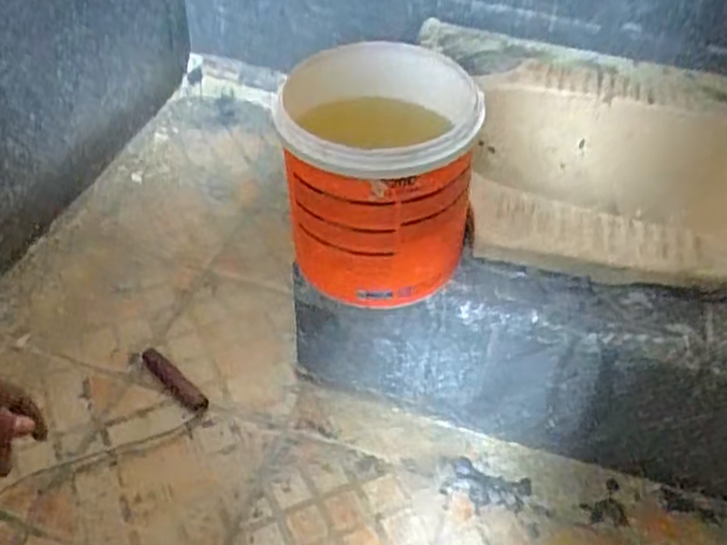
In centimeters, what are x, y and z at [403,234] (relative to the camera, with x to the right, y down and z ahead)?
(3.6, -3.4, 64.9)

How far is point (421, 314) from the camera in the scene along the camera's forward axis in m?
0.744

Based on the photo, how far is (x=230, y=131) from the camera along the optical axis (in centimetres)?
124.6

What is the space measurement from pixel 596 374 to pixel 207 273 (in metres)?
0.554

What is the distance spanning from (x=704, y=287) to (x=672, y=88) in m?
0.449

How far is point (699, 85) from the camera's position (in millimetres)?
1048

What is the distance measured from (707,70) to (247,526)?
2.980 feet

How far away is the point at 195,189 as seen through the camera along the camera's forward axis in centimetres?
113.0

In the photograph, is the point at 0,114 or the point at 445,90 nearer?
the point at 445,90

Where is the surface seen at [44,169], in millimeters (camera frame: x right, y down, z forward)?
(-454, -147, 1026)

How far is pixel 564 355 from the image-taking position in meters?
0.727

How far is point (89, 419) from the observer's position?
2.751 ft

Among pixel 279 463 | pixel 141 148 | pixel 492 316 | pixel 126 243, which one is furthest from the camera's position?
pixel 141 148

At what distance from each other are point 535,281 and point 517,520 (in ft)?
0.849

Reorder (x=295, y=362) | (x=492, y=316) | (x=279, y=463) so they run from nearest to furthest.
(x=492, y=316) < (x=279, y=463) < (x=295, y=362)

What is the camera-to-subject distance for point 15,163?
38.09 inches

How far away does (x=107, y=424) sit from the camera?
83.7 cm

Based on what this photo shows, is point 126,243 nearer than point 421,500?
No

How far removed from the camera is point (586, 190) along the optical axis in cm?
95.7

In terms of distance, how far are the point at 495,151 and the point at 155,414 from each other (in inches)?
21.17

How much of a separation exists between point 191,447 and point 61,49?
55.4cm

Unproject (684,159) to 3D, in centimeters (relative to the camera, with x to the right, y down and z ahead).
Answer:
(41.3, -14.5, 92.7)
